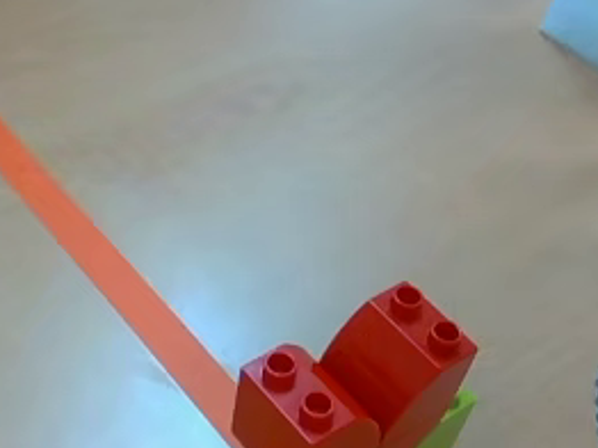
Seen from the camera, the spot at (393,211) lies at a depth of 42.7 cm.
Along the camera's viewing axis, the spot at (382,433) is 26.1 cm out.
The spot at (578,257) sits 42.2 cm from the camera.
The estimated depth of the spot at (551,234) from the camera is 43.0 cm.
